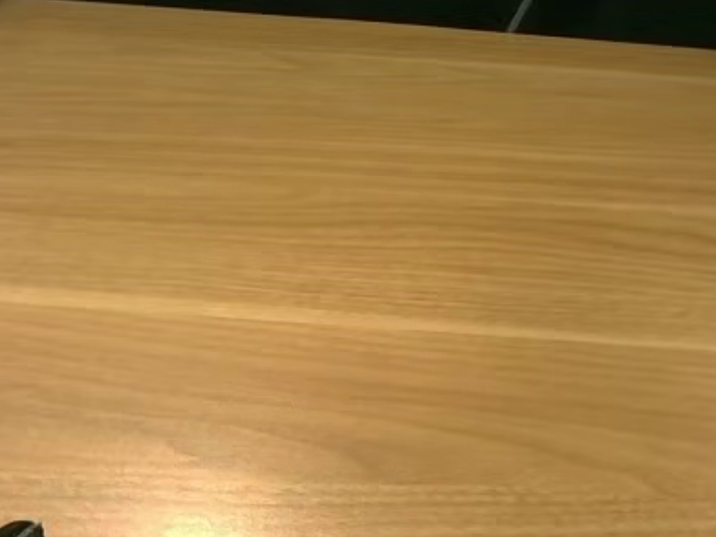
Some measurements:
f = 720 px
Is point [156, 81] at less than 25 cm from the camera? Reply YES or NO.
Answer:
NO
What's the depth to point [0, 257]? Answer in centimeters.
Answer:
34.1 cm
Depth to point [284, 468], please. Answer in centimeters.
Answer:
25.1 cm
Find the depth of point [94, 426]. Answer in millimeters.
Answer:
264 mm
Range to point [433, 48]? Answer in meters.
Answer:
0.554 m
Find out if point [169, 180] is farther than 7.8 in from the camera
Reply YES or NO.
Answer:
YES
